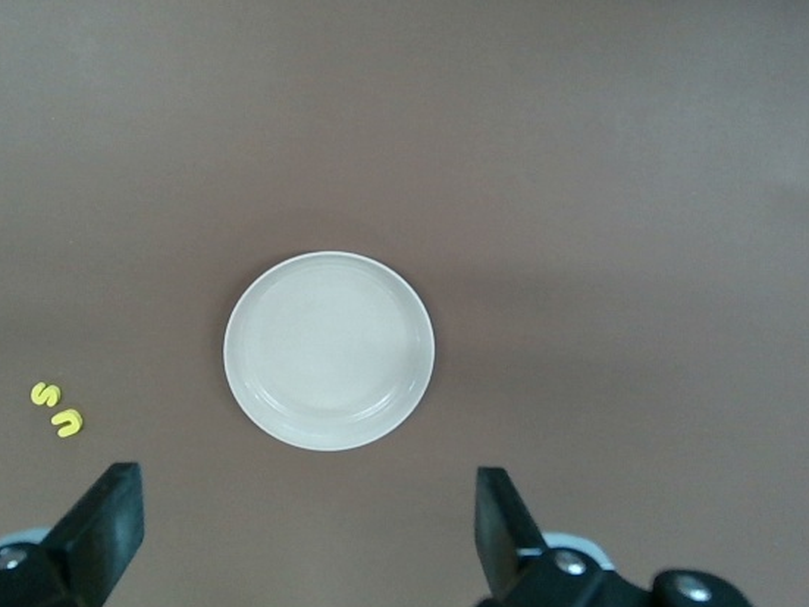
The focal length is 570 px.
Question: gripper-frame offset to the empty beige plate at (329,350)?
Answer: left by 7 mm, down by 61 mm and forward by 388 mm

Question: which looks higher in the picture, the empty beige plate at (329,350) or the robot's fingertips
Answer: the empty beige plate at (329,350)

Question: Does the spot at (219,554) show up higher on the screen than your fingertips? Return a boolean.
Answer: false

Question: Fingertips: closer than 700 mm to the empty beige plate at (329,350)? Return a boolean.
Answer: true

